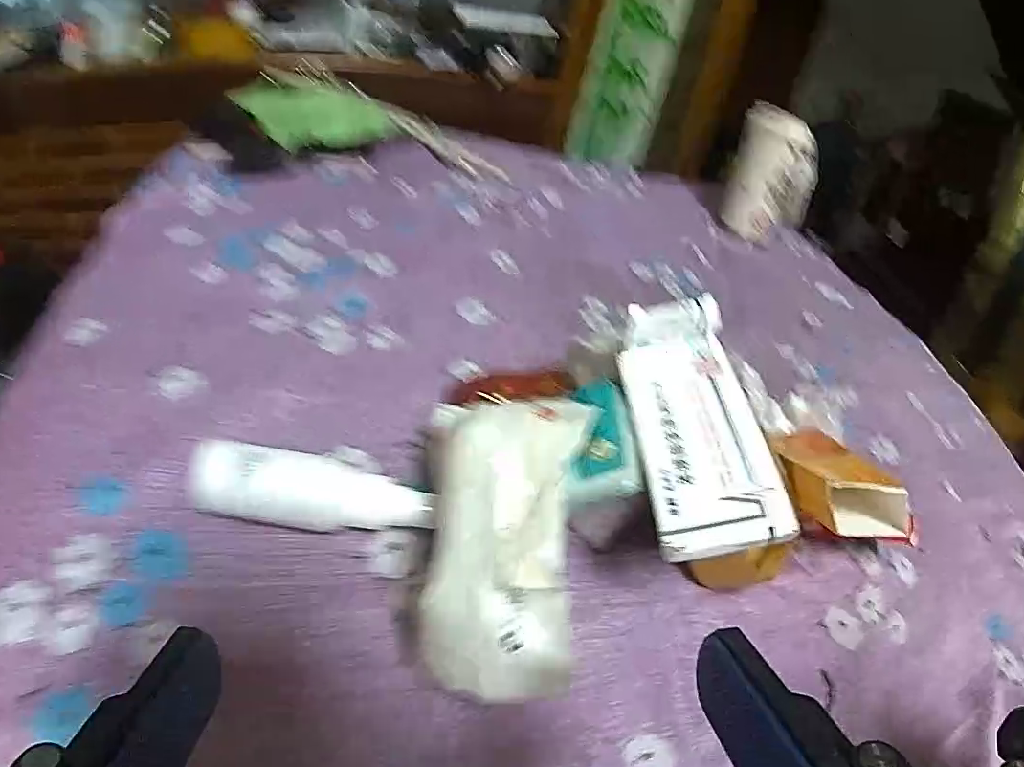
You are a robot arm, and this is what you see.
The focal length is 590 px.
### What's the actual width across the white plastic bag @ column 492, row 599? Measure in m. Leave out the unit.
0.045

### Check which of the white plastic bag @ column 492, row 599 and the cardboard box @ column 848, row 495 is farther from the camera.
cardboard box

